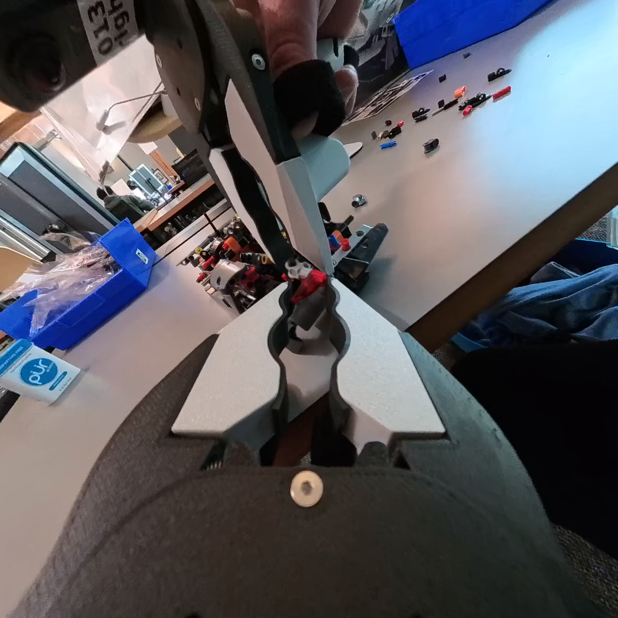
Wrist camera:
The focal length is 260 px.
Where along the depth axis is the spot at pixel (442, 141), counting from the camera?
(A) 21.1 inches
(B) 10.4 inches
(B) 10.4 inches

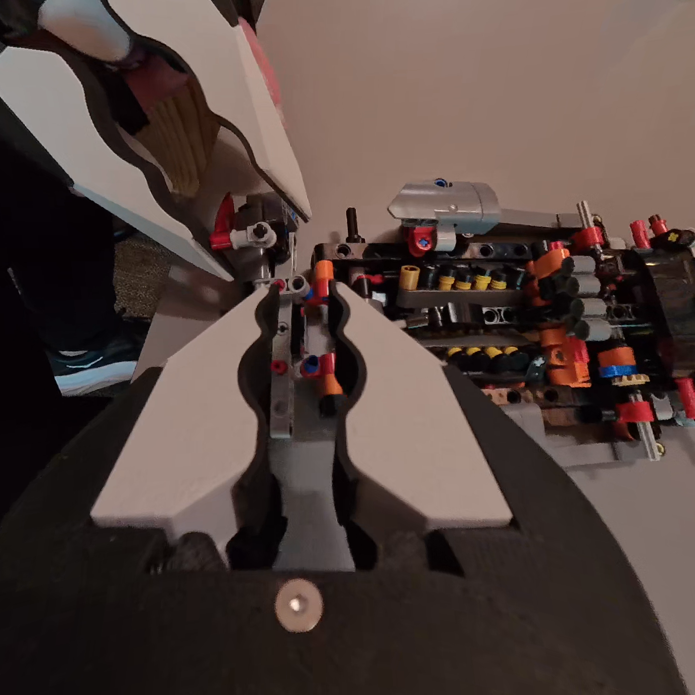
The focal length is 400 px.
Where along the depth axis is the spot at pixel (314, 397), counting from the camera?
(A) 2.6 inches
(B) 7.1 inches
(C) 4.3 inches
(B) 7.1 inches

